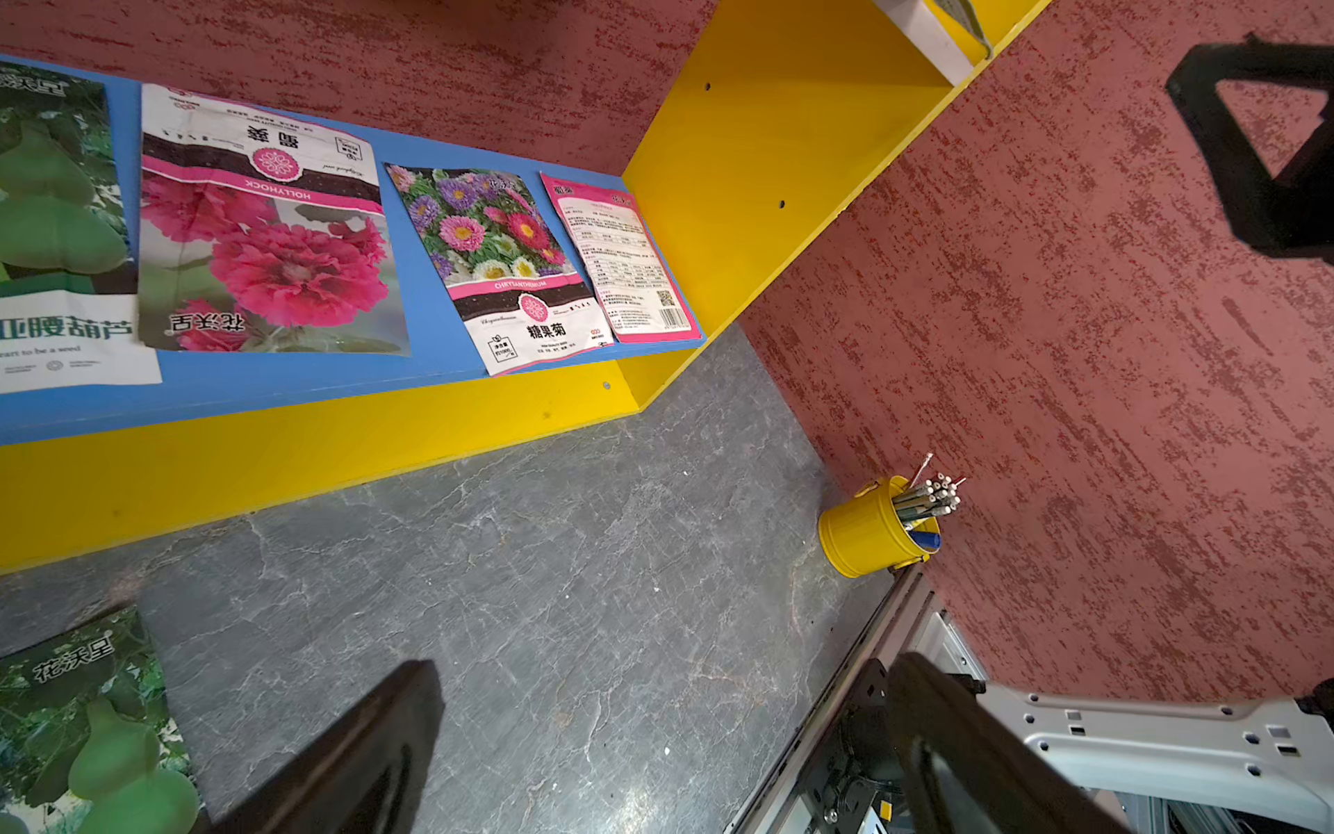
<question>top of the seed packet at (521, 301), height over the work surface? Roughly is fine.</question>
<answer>15 cm.</answer>
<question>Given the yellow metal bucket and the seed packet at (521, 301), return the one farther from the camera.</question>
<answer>The yellow metal bucket.</answer>
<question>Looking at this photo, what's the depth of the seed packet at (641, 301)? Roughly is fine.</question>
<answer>43 cm.</answer>
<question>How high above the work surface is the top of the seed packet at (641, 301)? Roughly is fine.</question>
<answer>15 cm.</answer>
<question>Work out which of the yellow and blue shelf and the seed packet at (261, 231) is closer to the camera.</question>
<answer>The seed packet.</answer>
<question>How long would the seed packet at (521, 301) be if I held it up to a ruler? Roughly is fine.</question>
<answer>17 cm.</answer>
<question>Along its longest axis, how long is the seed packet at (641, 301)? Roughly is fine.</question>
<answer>17 cm.</answer>
